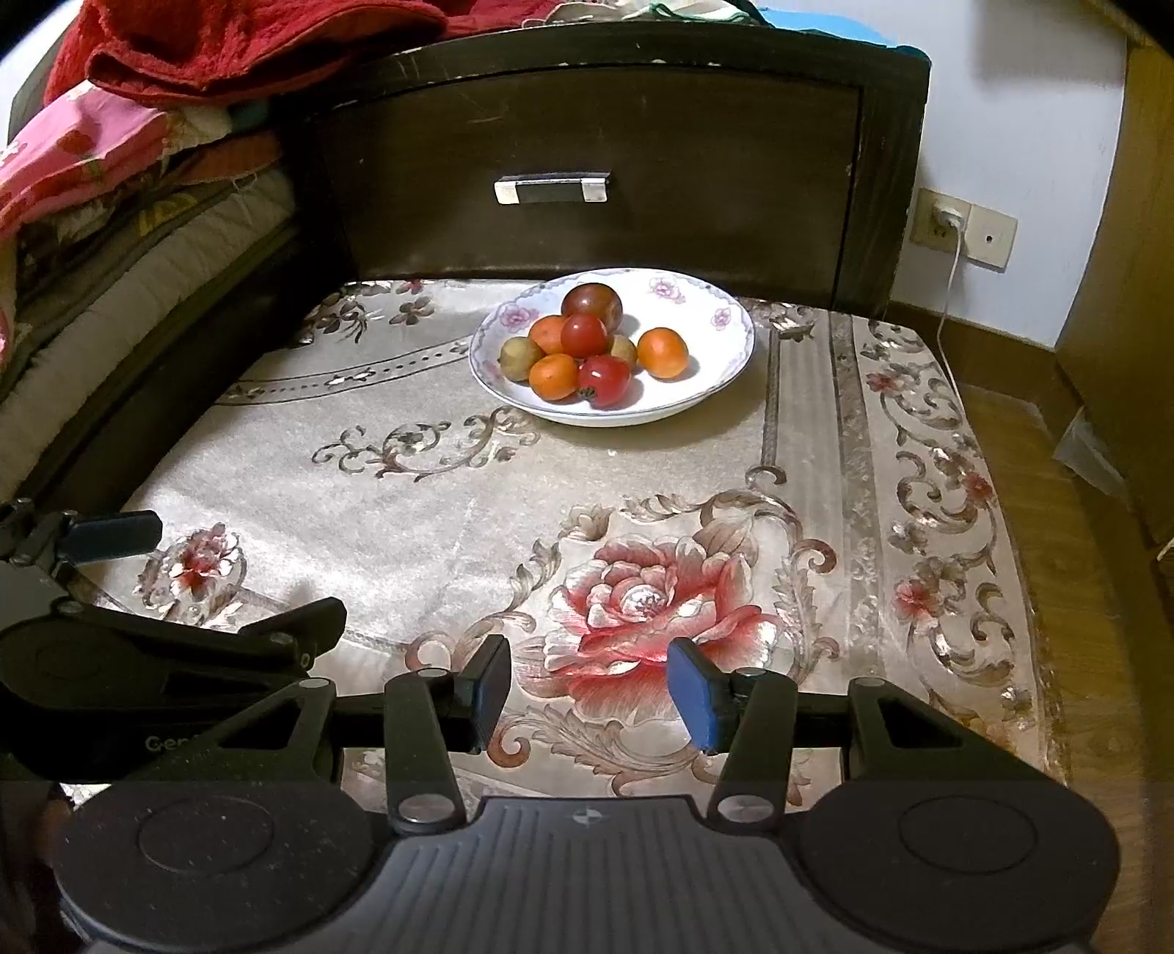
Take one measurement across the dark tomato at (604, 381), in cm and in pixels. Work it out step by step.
True size ~ 2.9 cm
Edges: (578, 372), (626, 390)
Size in pixels = sqrt((626 - 578)**2 + (390 - 372)**2) = 51 px
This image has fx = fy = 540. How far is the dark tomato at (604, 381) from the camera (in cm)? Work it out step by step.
Depth = focal length * true size / size in pixels = 540 * 2.9 / 51 = 30.7 cm
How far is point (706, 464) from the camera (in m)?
0.290
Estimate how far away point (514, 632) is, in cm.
23.5
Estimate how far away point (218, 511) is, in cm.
29.4
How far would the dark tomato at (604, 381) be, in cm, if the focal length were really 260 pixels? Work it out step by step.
Depth = focal length * true size / size in pixels = 260 * 2.9 / 51 = 14.8 cm
